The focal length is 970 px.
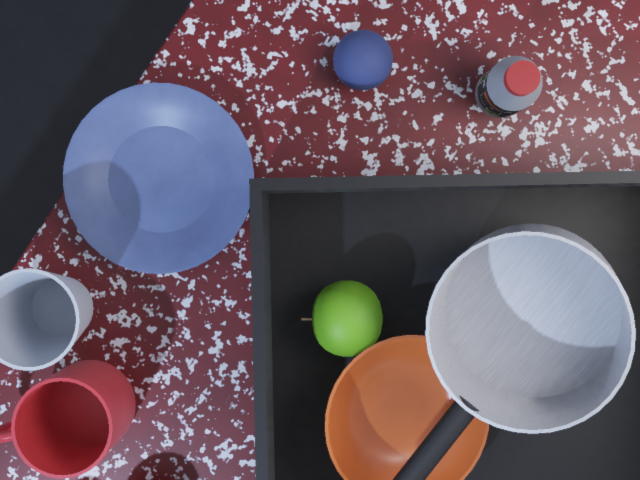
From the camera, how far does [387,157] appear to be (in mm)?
957

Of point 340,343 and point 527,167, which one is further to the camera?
point 527,167

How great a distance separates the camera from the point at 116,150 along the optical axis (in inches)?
37.50

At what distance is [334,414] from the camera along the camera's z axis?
91.5cm

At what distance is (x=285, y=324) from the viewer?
3.142ft

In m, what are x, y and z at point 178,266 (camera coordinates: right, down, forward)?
(-0.137, 0.026, 0.939)

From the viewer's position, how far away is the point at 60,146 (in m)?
1.80

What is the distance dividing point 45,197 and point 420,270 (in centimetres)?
104.6

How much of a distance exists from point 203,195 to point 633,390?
46.7 cm

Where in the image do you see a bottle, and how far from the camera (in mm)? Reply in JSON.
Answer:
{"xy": [509, 87], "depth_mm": 844}

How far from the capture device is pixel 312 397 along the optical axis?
959 mm

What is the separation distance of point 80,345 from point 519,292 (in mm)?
431

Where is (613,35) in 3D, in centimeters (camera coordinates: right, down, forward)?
(28.9, -20.1, 95.3)

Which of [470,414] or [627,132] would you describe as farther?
[627,132]

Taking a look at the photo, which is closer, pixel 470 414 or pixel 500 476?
pixel 470 414

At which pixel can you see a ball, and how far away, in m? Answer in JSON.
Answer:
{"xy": [362, 60], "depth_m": 0.898}

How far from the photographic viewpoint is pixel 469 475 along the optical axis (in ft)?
3.15

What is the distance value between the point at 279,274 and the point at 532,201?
0.26m

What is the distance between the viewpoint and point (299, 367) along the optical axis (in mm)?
959
